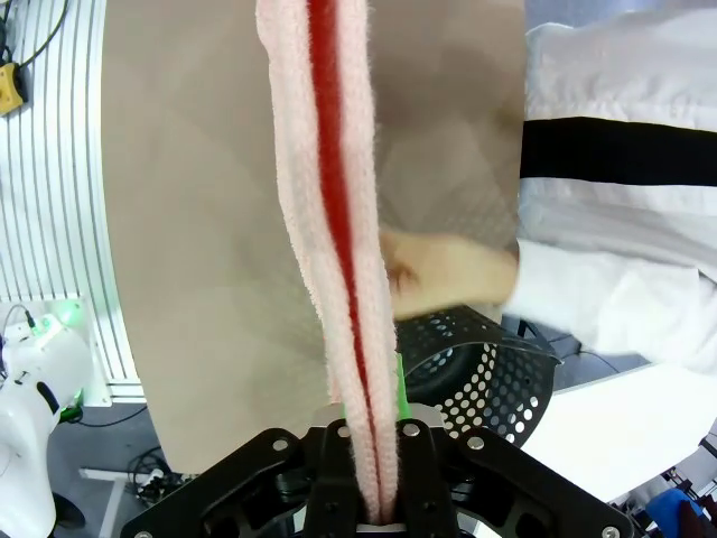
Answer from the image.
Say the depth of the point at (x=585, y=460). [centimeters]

about 90.8 cm

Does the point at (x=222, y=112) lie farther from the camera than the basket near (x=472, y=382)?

no

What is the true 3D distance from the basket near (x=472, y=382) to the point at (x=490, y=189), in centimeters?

about 30.8 cm

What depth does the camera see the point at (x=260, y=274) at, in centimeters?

about 54.8 cm

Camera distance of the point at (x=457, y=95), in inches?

about 20.4 in

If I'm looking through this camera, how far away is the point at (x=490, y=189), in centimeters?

about 57.6 cm

